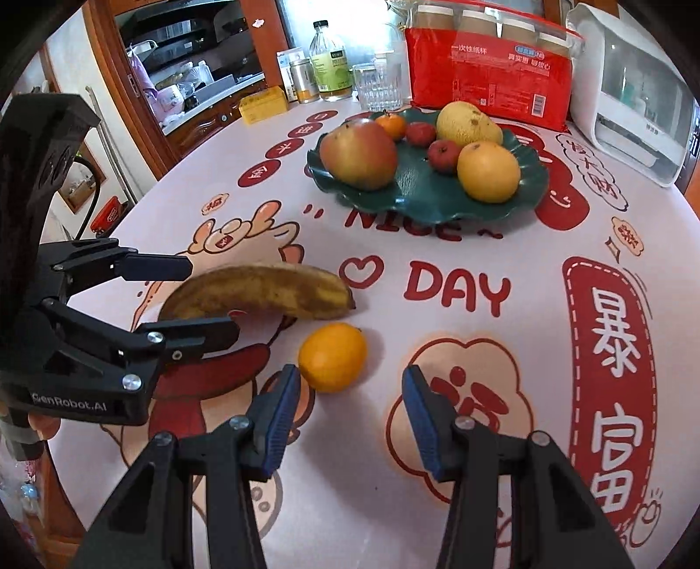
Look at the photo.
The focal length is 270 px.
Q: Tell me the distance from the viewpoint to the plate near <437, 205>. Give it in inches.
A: Around 8 inches.
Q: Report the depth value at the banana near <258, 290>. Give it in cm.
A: Roughly 15 centimetres from the viewpoint.
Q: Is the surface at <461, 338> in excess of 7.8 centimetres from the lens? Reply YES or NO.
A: YES.
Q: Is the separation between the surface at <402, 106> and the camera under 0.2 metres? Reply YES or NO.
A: NO.
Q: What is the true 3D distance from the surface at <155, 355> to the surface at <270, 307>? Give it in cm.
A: Around 7 centimetres, point to point.
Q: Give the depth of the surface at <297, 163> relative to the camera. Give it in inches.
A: The depth is 11 inches.
